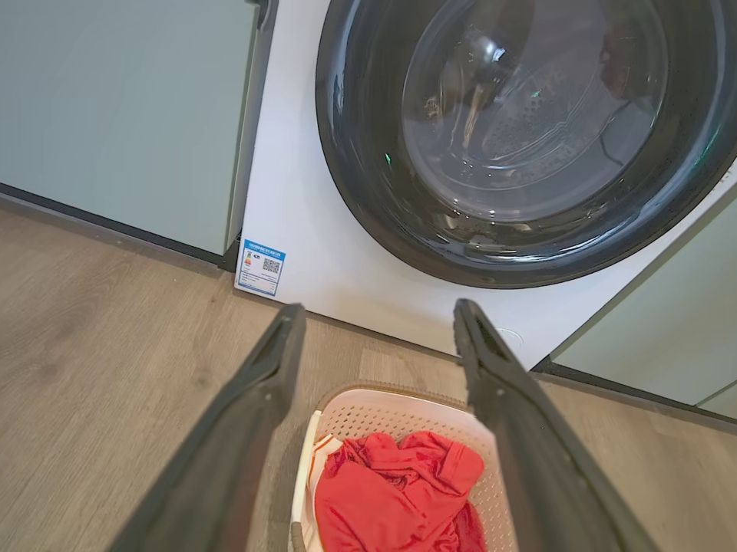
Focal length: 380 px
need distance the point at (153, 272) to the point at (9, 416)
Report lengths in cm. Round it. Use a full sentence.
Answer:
The point at (153, 272) and the point at (9, 416) are 29 cm apart.
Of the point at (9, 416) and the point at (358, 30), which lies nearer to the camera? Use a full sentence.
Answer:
Out of the point at (9, 416) and the point at (358, 30), closest to the camera is the point at (358, 30).
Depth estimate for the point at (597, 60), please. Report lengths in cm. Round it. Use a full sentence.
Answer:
The camera is separated from the point at (597, 60) by 39 cm.
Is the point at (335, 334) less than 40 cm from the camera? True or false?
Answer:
False.
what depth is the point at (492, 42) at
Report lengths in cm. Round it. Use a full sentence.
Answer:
Along the camera's viewing axis, the point at (492, 42) is 40 cm out.
